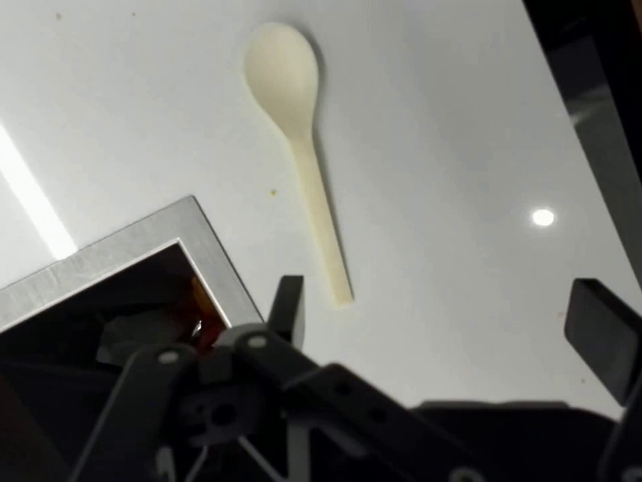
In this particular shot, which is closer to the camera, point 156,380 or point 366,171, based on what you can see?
point 156,380

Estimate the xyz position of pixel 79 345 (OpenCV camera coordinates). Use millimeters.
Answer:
(-126, 55, 264)

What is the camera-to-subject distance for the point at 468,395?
0.919 ft

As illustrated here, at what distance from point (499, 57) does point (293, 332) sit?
0.685 ft

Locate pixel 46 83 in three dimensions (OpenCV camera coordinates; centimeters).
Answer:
(-13.4, -7.7, 24.7)

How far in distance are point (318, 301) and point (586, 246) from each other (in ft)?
0.519

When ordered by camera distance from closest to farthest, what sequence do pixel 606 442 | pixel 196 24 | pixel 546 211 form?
1. pixel 606 442
2. pixel 196 24
3. pixel 546 211

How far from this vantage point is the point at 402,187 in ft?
0.867

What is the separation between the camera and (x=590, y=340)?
142 millimetres

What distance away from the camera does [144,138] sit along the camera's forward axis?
0.831ft

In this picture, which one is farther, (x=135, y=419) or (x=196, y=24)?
(x=196, y=24)

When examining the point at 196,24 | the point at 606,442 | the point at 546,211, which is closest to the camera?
the point at 606,442

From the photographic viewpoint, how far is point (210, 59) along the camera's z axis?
25.1cm

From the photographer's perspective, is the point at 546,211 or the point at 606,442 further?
the point at 546,211

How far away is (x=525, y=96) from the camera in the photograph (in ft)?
0.868

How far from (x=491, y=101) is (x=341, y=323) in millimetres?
146

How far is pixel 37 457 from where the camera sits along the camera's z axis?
270mm

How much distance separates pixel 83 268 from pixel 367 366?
0.159m

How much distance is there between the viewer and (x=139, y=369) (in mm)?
105

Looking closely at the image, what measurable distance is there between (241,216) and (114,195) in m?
0.064

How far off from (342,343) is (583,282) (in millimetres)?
147

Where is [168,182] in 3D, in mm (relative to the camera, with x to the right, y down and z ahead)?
(-78, -30, 256)

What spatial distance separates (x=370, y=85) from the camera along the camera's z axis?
0.847 feet
